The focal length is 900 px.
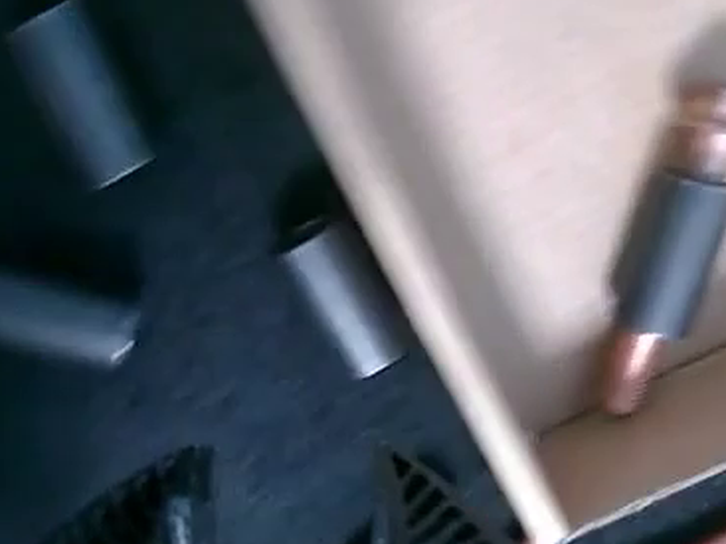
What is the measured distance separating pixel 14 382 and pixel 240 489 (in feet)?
0.207

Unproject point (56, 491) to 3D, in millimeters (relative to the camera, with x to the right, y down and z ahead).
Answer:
(-77, 56, 218)

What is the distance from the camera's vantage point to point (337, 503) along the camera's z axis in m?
0.233

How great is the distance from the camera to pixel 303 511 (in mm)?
232

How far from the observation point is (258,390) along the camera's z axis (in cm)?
22.2

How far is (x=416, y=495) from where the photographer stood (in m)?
0.121

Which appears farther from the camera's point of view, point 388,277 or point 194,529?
point 388,277

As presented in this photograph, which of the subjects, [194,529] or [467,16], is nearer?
[194,529]

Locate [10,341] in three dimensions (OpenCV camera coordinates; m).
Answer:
(-0.083, 0.016, 0.205)

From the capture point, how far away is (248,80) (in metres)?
0.202

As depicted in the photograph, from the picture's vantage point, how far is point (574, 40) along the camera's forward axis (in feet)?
0.685

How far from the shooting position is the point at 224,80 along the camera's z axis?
201 mm

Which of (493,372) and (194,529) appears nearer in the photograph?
(194,529)

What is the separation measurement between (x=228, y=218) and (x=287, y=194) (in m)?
0.015

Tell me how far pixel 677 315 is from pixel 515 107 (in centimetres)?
6.4

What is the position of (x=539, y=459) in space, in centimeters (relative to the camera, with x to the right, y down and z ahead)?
(4.5, 4.8, 23.4)

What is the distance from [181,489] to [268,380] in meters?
0.103

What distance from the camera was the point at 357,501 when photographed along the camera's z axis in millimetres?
234

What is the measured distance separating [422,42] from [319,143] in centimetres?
3.1

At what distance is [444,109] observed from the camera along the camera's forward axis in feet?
0.684
